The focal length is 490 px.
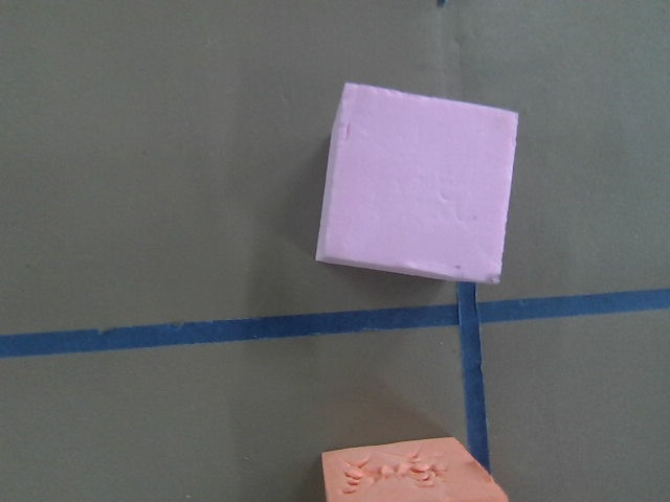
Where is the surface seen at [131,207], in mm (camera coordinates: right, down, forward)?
(-90, -20, 214)

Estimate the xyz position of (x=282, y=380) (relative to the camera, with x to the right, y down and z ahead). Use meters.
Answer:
(-0.024, 0.057, 0.217)

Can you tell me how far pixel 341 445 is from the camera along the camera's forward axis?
0.718ft

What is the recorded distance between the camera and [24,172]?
0.210m

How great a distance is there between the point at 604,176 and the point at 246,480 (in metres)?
0.219

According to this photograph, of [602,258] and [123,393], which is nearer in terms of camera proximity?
[123,393]

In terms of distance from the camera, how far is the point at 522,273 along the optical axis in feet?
0.751

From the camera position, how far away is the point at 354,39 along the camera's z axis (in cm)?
22.5

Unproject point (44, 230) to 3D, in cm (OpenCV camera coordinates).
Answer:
(-12.6, -1.0, 21.0)

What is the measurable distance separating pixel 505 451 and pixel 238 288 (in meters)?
0.145

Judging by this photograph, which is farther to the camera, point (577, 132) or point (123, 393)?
point (577, 132)

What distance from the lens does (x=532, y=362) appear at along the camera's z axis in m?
0.228

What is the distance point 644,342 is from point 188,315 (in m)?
0.215

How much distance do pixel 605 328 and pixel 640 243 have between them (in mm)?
45

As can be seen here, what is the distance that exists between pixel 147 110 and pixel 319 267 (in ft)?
0.340

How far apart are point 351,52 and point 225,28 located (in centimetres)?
5.8

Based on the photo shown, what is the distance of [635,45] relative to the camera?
237 millimetres

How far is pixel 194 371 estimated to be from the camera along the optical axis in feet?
0.702

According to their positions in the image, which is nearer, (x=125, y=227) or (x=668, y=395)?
(x=125, y=227)

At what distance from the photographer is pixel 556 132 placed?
0.763ft

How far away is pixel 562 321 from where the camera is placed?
23.0 centimetres
